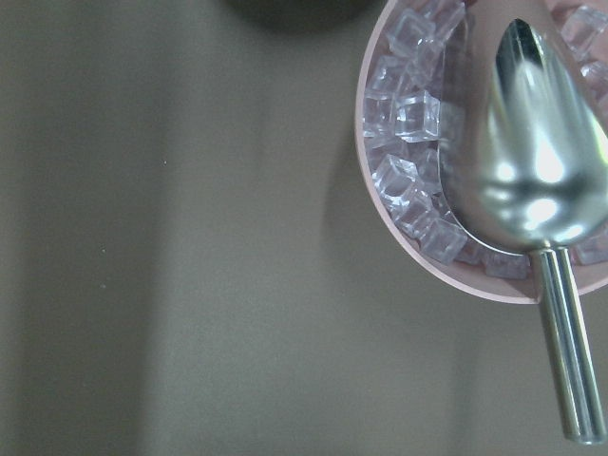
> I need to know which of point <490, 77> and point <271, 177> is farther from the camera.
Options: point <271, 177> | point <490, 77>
point <271, 177>
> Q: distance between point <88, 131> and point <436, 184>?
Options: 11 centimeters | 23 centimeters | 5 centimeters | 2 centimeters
23 centimeters
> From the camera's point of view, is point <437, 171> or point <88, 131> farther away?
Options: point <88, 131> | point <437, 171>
point <88, 131>
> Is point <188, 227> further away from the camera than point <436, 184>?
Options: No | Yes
Yes
